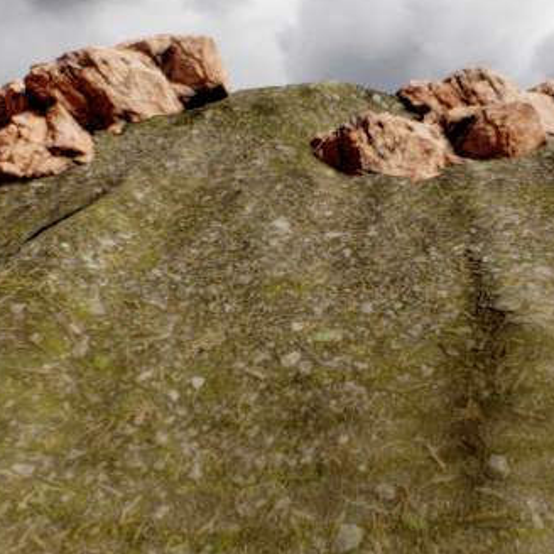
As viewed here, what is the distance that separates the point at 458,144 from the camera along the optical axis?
55.8 meters

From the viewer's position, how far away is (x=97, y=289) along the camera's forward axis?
41.6m

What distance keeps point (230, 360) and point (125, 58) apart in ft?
198

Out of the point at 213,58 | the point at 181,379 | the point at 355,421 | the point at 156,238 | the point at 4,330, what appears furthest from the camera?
the point at 213,58

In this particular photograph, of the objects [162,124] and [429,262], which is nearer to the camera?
[429,262]

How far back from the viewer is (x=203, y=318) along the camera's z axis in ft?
127

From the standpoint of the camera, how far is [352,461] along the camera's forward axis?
78.5ft

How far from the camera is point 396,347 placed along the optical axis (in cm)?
3044

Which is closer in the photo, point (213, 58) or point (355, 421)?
point (355, 421)

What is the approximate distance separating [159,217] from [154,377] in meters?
22.8

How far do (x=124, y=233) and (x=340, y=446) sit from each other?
31.1 meters

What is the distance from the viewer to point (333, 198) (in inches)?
2036

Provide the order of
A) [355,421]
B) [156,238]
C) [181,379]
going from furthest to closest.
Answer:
[156,238] → [181,379] → [355,421]

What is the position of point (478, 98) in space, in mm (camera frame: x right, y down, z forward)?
(28296, -24878, 72325)

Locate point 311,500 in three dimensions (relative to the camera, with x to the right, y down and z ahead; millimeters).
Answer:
(1581, 9528, 22895)

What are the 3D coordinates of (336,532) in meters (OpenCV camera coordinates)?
(2.44, 10.05, 20.95)

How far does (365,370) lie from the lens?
29486 mm

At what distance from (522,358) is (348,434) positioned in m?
9.24

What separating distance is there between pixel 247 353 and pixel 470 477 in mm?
16849

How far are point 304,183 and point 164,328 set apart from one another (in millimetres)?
23650

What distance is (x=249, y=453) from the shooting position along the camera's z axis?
26.9 meters

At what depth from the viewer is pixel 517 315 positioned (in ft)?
91.8

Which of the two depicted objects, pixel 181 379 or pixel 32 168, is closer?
pixel 181 379
